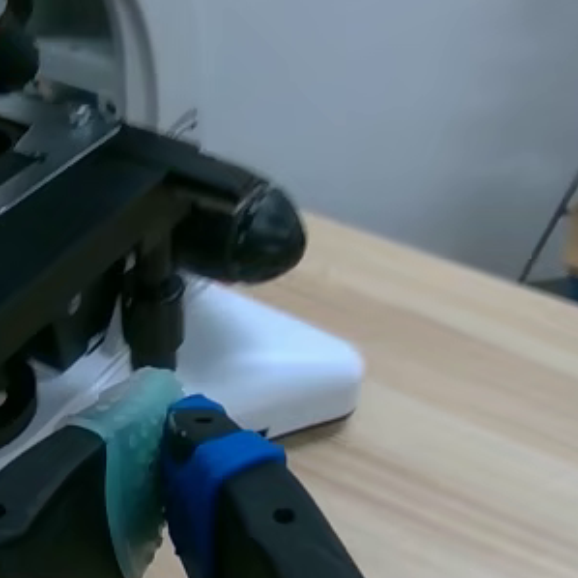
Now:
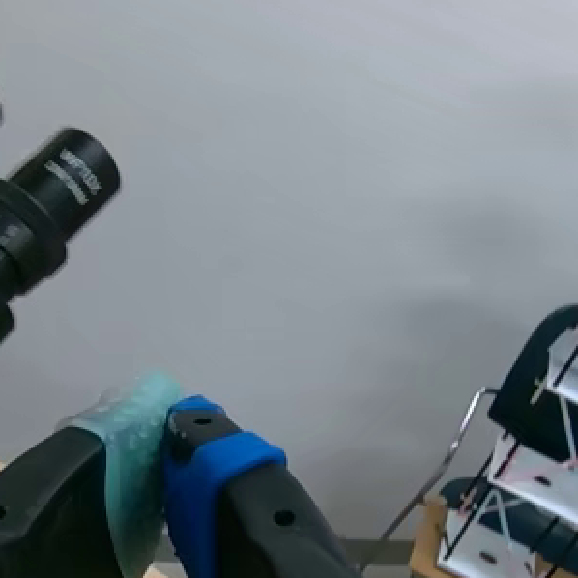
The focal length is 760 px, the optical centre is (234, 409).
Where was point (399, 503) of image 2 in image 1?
[537, 232]
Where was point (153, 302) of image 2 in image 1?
[249, 52]
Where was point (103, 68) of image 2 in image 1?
out of view
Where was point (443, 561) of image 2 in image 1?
out of view
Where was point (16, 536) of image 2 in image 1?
on the gripper
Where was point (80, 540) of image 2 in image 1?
on the gripper
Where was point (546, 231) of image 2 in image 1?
out of view
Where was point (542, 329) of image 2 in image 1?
out of view
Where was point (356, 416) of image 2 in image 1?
[480, 141]
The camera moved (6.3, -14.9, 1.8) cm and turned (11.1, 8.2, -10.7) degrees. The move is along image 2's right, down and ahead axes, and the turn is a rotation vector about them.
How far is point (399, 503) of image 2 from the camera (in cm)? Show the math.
Same point in image 1: (537, 232)
Lens distortion: small
Corrected for the turn = (537, 232) rotated by (-11.1, -8.2, 10.7) degrees = (425, 432)
Parallax in y = 432 − 503 = -71 px
Pixels from centre = 432 − 409 = 23 px
Depth = (focal length × move down − pixels from centre × move ahead) ÷ parallax = (760 × (-14.9) − 23 × 1.8) ÷ (-71) = (-11324 − 41.4) ÷ (-71) = -11365.4 ÷ (-71) = 160.1 cm
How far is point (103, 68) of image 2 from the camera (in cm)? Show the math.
Same point in image 1: out of view, so can't triangulate
Estimated depth ≈ 100.3 cm
